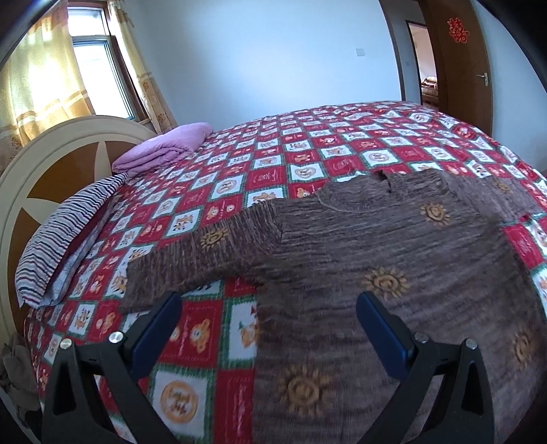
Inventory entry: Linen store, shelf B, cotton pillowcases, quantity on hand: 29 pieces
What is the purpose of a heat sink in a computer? A heat sink draws heat away from components such as the processor and disperses it to prevent overheating.
Pixel x=114, y=120 — depth? 94.3 cm
need distance pixel x=351, y=301 to the bed @ x=342, y=143 51.0 cm
Now find how far the brown sweater @ x=394, y=272 is from pixel x=114, y=120. 156.8 cm
Estimate the camera's range to the bed @ x=342, y=143. 55.9 cm
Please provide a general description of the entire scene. A dark long-sleeved garment with a floral pattern is spread across a bed with a patterned cover. A striped pillow and a folded blanket lie near the headboard, and a curtained window and a doorway are visible in the background. Two black gripper fingers appear at the bottom of the image.
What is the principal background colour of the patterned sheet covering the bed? Red.
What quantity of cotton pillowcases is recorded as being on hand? 29 pieces.
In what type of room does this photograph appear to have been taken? The photograph appears to have been taken in a bedroom.
